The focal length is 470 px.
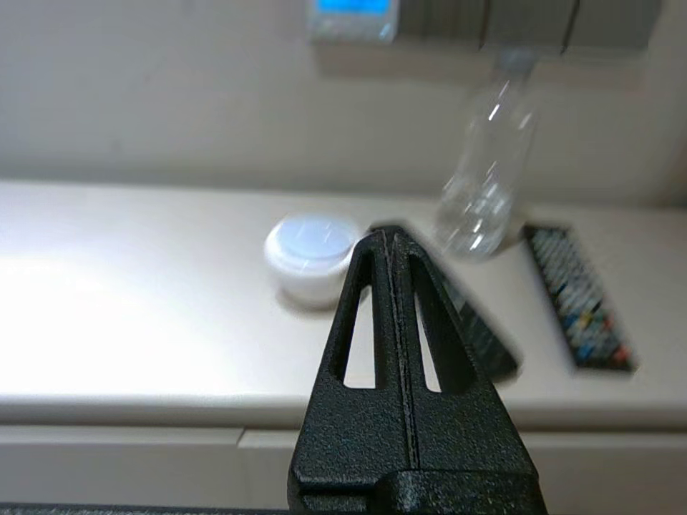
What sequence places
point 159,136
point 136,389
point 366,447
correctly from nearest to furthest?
1. point 366,447
2. point 136,389
3. point 159,136

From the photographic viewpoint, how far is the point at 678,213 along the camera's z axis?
21.61 inches

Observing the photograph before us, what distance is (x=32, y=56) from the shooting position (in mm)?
481

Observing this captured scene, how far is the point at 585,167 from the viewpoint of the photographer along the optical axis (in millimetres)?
547

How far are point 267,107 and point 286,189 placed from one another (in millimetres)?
101

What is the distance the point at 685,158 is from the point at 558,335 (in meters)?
0.317

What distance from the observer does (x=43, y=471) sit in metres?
0.371

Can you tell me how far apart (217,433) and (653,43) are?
1.799 feet

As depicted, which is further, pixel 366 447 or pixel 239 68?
pixel 239 68

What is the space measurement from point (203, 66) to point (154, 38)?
0.052 meters

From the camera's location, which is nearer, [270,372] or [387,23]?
[270,372]

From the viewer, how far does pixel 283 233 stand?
1.272 feet

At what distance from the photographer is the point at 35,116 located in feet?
1.697

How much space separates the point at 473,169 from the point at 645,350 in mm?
218

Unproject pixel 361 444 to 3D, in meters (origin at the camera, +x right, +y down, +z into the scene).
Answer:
(0.003, 0.029, 0.072)

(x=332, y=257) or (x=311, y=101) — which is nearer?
(x=332, y=257)

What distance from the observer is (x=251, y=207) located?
1.679 ft

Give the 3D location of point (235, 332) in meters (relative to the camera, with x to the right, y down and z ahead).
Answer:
(-0.088, 0.061, 0.380)

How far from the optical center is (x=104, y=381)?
341 millimetres

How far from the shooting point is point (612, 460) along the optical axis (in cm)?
37.7

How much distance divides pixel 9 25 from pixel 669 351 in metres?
0.687

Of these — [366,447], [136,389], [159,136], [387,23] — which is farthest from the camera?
[159,136]

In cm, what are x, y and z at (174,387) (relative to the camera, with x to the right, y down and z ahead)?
(-12.3, 9.5, 34.0)
